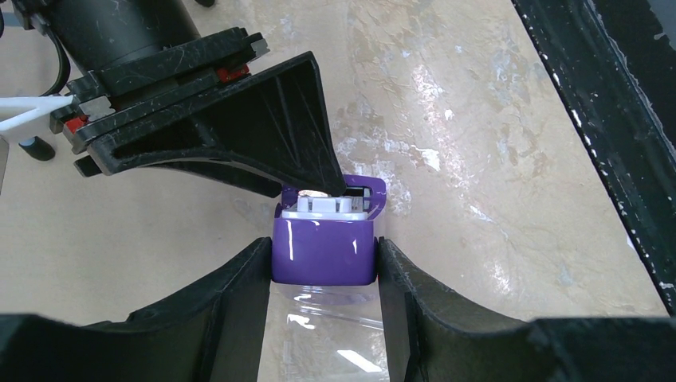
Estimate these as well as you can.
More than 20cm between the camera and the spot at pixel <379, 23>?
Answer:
Yes.
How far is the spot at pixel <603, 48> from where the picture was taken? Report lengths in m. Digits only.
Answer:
0.33
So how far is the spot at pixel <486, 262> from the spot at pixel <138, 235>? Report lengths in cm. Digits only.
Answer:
34
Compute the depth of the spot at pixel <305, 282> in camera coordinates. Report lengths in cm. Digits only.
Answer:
13
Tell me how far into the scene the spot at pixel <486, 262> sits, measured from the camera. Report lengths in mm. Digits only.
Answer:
314
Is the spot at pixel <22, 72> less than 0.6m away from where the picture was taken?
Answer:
Yes.
